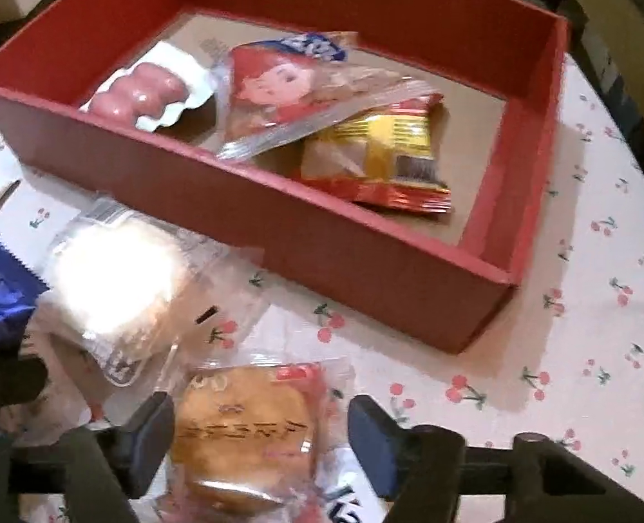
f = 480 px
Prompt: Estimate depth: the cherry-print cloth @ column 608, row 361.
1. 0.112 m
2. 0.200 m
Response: 2. 0.200 m

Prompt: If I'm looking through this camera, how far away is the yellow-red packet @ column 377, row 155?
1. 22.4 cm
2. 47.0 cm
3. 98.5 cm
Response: 1. 22.4 cm

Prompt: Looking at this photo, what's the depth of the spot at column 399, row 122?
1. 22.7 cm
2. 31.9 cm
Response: 1. 22.7 cm

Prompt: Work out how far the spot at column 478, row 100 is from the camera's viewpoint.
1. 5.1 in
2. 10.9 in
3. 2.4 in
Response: 2. 10.9 in

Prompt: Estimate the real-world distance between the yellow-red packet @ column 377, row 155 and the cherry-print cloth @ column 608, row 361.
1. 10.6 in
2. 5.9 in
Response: 2. 5.9 in

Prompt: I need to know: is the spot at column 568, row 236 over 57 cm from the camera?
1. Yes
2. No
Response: 2. No

